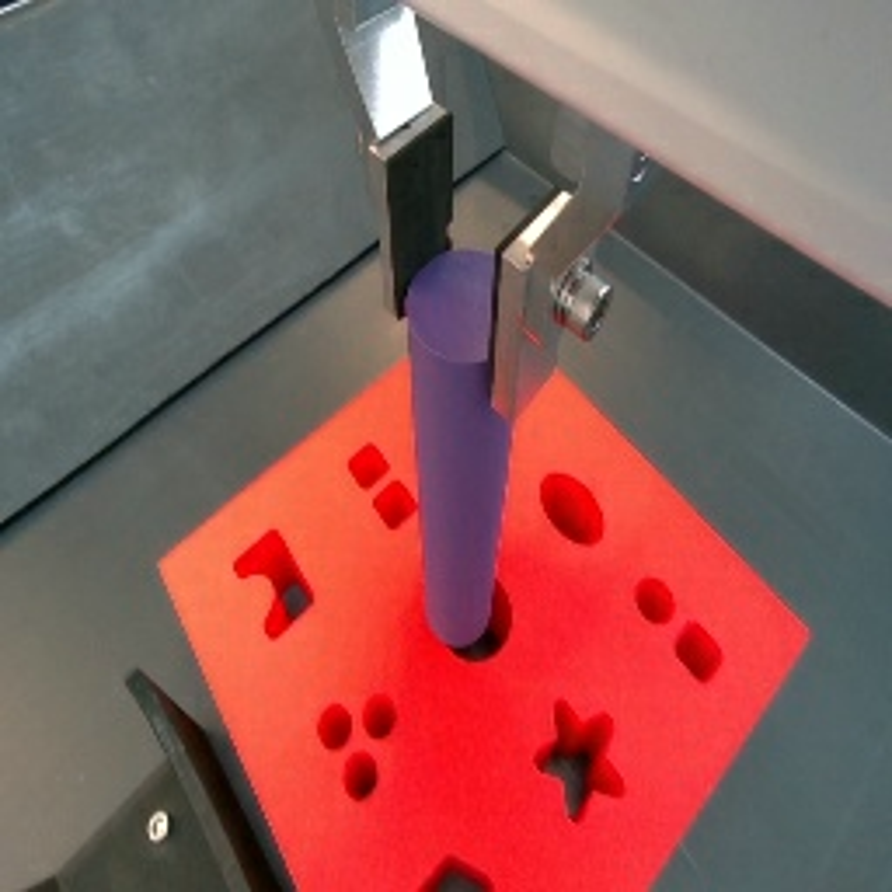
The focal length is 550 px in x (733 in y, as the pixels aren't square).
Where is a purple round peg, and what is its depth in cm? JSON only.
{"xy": [461, 444], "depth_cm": 15.8}
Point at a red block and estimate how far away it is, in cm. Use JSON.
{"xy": [632, 656], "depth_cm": 25.2}
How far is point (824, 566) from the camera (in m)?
0.323
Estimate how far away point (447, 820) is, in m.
0.224
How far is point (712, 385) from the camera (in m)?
0.386
